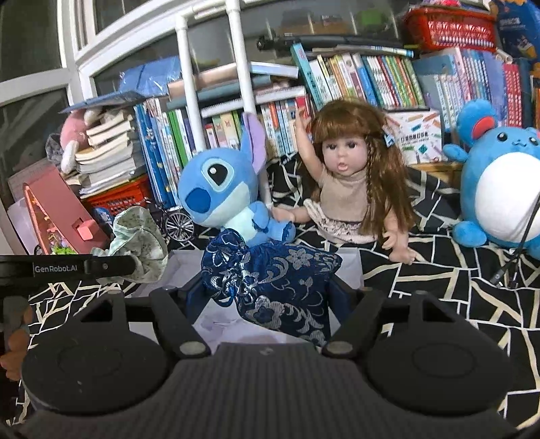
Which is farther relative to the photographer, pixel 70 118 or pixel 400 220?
pixel 70 118

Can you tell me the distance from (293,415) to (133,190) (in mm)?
558

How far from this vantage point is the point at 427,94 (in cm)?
37.9

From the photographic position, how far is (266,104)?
442 millimetres

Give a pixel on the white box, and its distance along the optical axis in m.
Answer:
[351, 267], 0.318 m

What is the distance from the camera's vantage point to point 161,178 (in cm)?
51.1

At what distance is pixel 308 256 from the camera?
0.495 ft

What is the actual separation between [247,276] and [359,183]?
0.876ft

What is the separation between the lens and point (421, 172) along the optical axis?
1.249ft

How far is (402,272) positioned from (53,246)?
75.0cm

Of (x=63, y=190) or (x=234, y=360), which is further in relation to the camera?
(x=63, y=190)

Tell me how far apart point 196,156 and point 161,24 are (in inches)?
19.76

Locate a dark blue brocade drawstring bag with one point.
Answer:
(273,277)

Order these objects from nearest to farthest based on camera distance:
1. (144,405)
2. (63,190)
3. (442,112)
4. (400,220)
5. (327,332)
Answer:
(144,405)
(327,332)
(400,220)
(442,112)
(63,190)

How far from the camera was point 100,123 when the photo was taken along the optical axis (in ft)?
1.66

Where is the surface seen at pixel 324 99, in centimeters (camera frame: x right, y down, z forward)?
(10.7, -21.8, 42.5)

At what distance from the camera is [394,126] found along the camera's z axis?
387mm

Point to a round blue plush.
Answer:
(503,189)

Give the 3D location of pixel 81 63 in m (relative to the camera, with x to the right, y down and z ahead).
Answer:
(-0.670, -0.549, 0.591)

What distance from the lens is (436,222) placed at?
352mm
